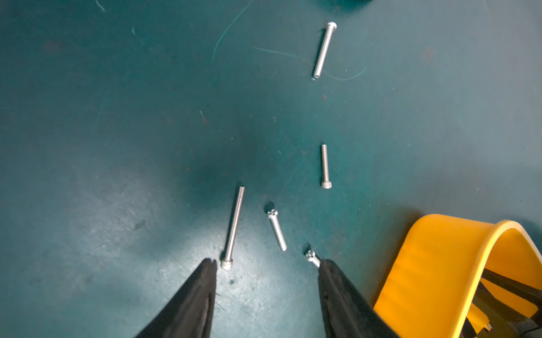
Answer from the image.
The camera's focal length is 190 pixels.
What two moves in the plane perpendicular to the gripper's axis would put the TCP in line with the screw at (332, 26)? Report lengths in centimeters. right: 5.2; up: 11.3
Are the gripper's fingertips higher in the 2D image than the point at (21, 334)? yes
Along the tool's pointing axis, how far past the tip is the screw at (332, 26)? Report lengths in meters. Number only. 0.124
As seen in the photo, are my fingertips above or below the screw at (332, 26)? below
